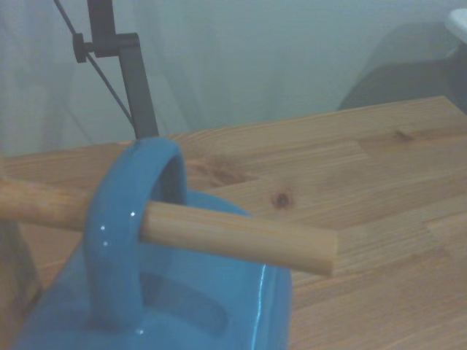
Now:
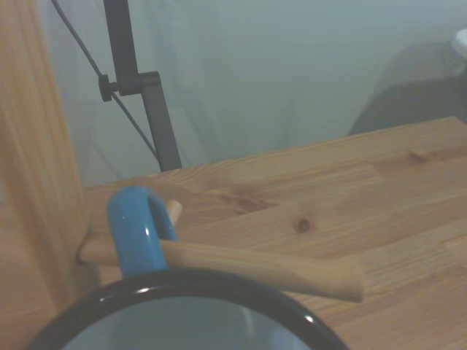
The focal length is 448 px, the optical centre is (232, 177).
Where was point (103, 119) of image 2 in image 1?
[79, 83]
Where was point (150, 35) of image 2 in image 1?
out of view
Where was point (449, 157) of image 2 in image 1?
[436, 137]
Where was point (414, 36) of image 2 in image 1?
[408, 13]
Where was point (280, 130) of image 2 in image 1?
[266, 105]
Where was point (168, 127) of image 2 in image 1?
[145, 93]
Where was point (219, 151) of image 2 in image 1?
[201, 124]
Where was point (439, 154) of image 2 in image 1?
[426, 133]
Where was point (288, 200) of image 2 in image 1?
[268, 174]
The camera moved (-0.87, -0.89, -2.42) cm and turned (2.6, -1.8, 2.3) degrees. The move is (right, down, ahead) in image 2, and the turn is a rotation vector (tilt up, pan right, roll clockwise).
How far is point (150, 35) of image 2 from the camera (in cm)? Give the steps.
Same point in image 1: out of view, so can't triangulate
Depth ≈ 70.0 cm
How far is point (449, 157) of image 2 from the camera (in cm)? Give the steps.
Same point in image 1: (436, 137)
Lens distortion: small
With the camera's turn undone = (436, 137) rotated by (-2.6, 1.8, -2.3) degrees = (451, 148)
Shift in y = 148 - 157 = -9 px, too small to triangulate
Depth ≈ 56.5 cm
